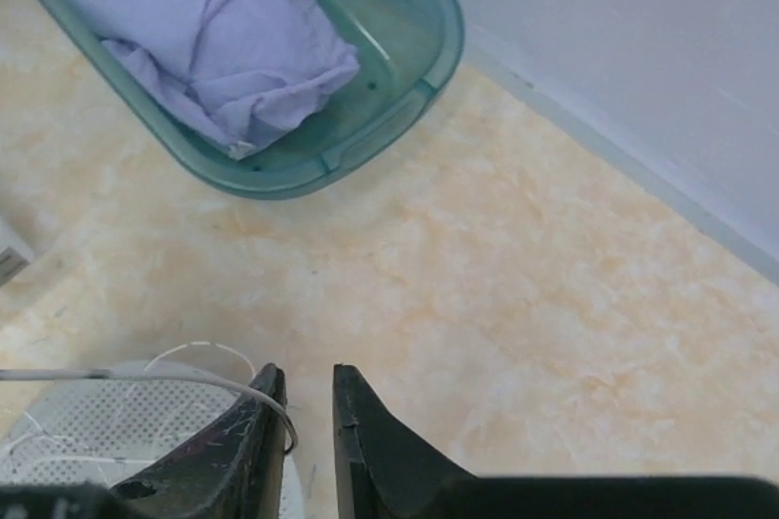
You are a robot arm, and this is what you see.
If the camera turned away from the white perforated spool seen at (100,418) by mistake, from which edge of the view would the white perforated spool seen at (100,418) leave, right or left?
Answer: left
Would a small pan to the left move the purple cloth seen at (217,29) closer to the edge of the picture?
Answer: no
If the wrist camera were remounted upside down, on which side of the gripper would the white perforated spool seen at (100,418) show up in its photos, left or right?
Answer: right
